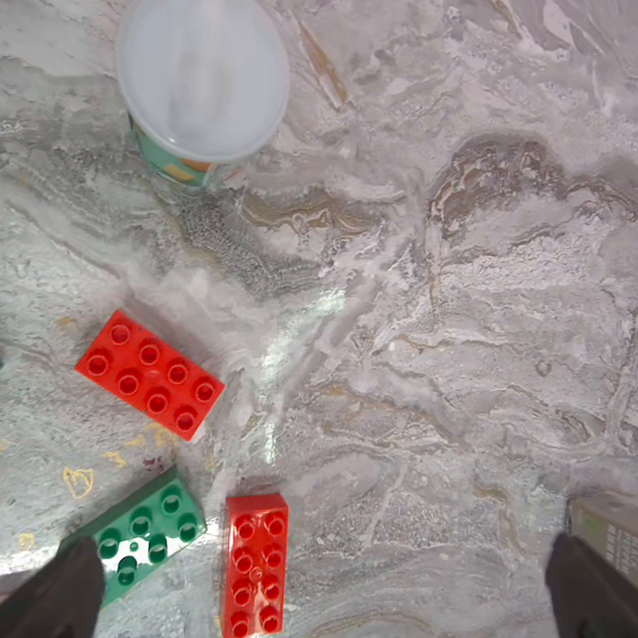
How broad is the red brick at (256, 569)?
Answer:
3.3 cm
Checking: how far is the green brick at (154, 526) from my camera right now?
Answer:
22.8 cm
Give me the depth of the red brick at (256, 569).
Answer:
24.5 cm
